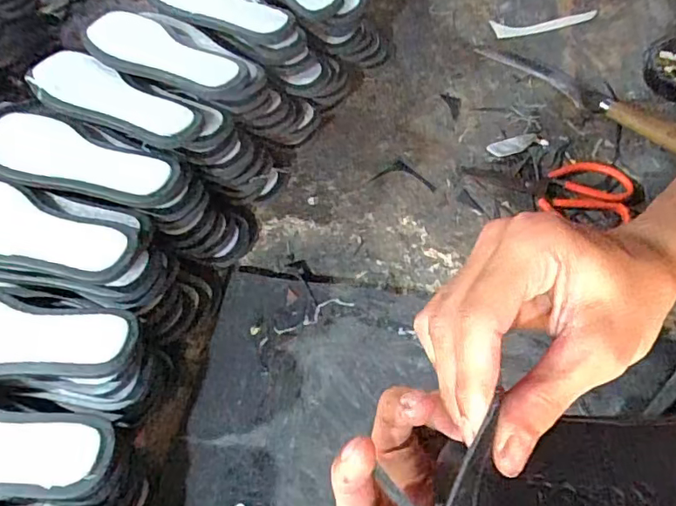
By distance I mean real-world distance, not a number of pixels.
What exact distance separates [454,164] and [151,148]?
1.209ft

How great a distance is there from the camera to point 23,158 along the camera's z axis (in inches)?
22.28

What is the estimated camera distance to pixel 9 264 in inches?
20.67

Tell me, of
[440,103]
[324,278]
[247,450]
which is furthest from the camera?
[440,103]

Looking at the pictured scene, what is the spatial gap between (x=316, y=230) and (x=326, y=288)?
88mm

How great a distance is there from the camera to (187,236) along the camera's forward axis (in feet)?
1.96

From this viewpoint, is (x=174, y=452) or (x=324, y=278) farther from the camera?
(x=324, y=278)

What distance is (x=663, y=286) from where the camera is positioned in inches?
8.49

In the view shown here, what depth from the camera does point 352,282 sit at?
2.054ft

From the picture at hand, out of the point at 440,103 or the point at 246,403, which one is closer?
the point at 246,403

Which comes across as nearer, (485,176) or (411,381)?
(411,381)

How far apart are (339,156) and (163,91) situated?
23.5 cm

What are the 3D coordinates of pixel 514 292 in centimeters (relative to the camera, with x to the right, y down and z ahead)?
(7.0, 1.5, 20.1)

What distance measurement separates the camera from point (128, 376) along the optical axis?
501mm

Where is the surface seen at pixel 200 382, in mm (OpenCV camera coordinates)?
(-151, 143, 607)

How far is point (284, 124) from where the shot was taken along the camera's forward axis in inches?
26.01

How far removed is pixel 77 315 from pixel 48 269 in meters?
0.05

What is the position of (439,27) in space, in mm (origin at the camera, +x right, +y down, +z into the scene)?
(164, -366, 805)

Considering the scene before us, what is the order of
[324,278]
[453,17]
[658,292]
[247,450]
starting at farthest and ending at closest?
[453,17], [324,278], [247,450], [658,292]

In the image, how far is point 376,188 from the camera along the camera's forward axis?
677 millimetres

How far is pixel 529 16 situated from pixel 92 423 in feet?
2.60

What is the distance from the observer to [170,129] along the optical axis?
60.5 cm

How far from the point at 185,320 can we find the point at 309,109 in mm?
315
